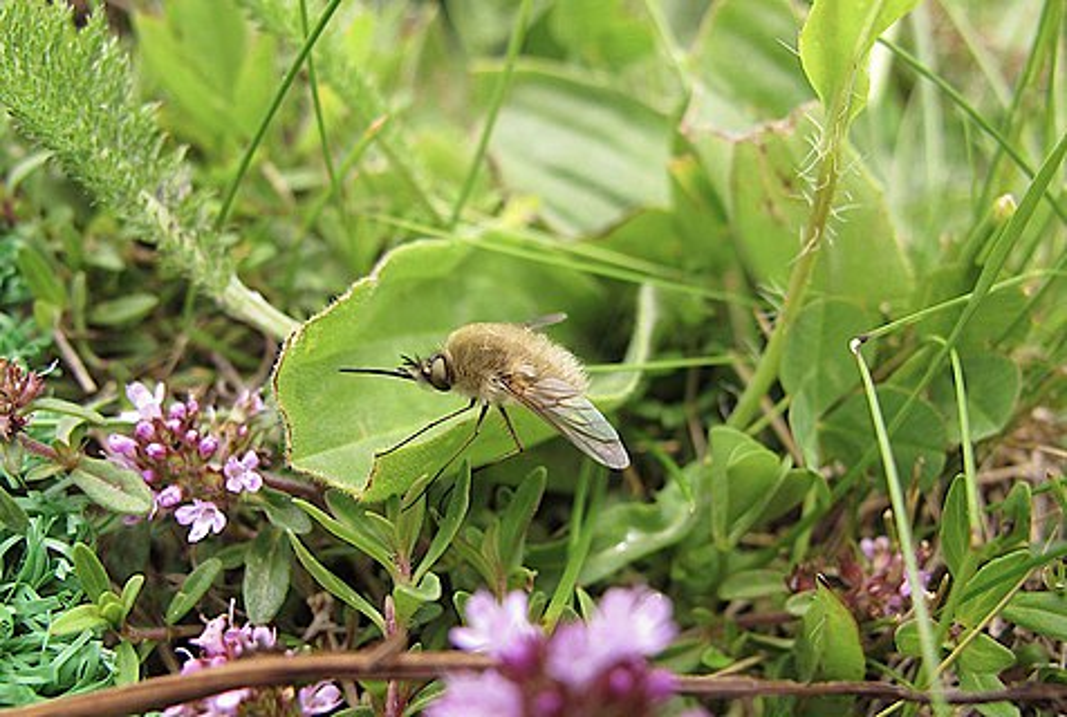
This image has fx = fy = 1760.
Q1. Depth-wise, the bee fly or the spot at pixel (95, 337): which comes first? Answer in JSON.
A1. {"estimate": "bee fly"}

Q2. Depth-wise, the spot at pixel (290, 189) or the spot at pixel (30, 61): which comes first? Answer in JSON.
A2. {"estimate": "spot at pixel (30, 61)"}

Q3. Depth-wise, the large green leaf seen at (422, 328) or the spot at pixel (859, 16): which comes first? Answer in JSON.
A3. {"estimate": "spot at pixel (859, 16)"}

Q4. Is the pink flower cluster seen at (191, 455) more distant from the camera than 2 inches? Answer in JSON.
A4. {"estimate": true}

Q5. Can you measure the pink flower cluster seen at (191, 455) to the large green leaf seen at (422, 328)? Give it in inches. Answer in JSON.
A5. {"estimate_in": 1}

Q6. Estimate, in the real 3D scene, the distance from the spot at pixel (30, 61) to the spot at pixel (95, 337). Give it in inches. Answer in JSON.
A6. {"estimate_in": 1}

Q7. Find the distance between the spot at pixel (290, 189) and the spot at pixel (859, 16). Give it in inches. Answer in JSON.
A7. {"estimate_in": 2}

